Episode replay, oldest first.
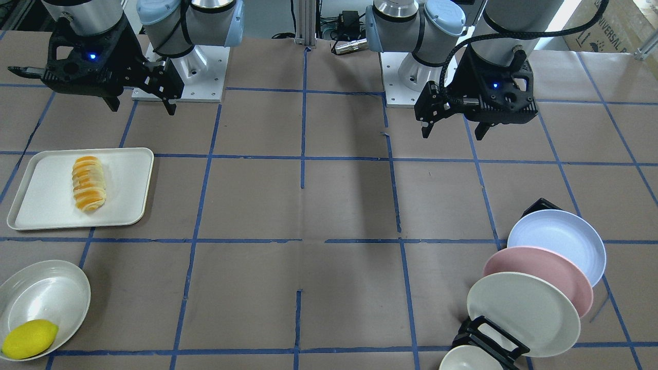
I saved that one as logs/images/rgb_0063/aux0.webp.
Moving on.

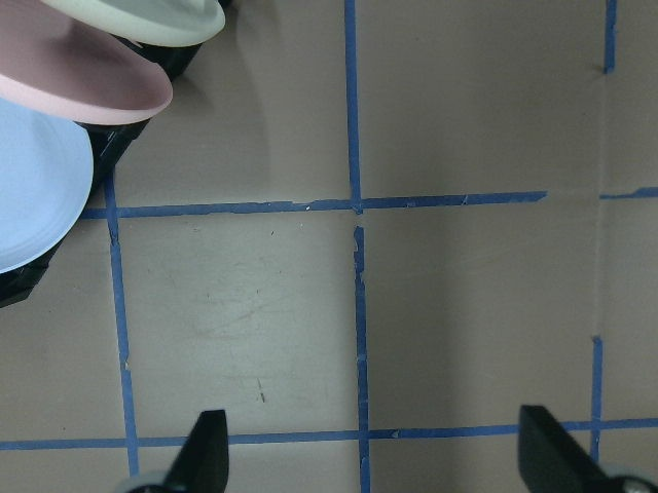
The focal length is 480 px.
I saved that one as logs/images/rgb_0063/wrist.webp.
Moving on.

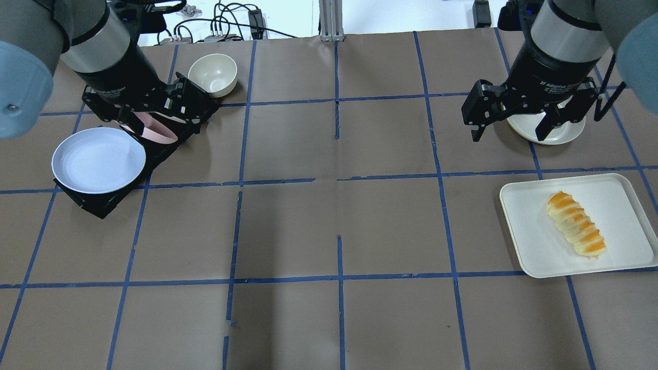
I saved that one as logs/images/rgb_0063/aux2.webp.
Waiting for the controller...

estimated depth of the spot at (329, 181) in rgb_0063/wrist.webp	46.3 cm
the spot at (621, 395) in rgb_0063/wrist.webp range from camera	49.0 cm
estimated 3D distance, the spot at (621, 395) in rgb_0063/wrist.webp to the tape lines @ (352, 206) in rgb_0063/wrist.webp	34.0 cm
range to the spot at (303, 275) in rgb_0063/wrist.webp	47.5 cm
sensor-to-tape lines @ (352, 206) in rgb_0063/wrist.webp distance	46.6 cm
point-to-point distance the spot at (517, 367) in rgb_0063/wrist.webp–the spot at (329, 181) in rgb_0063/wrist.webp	26.8 cm
